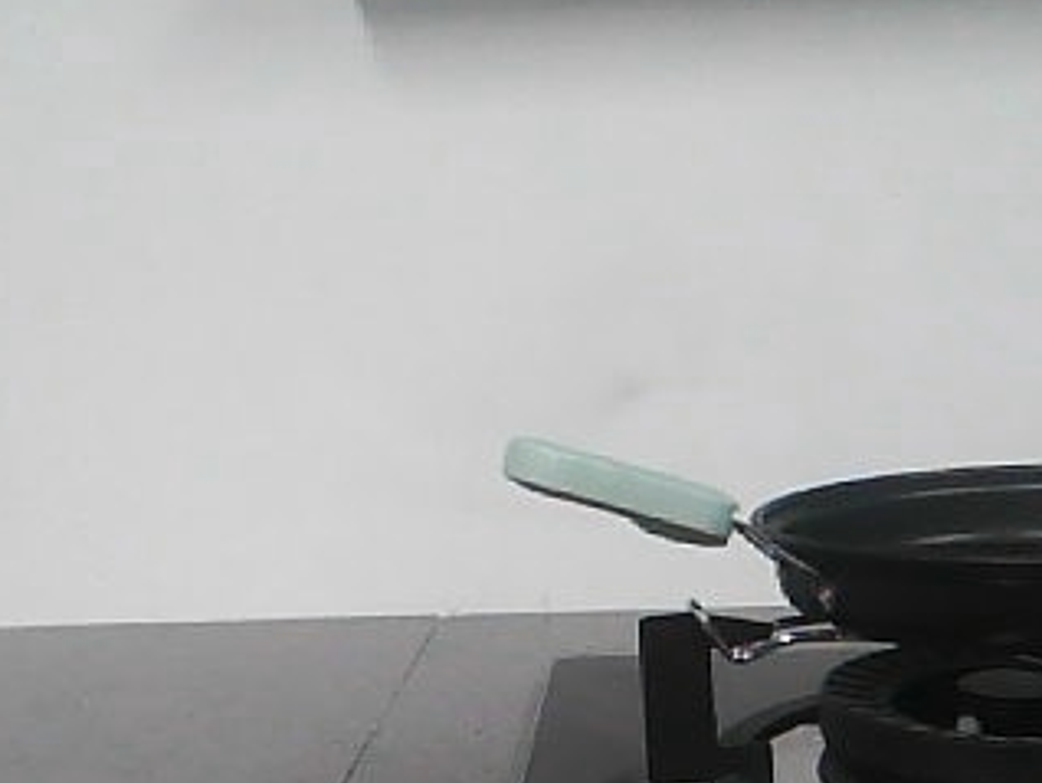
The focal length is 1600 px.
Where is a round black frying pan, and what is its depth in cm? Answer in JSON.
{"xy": [974, 574], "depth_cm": 38.1}
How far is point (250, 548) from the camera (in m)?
0.755
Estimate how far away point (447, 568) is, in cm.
75.4
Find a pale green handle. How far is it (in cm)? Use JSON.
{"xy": [676, 509], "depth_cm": 42.3}
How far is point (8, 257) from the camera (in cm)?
72.1
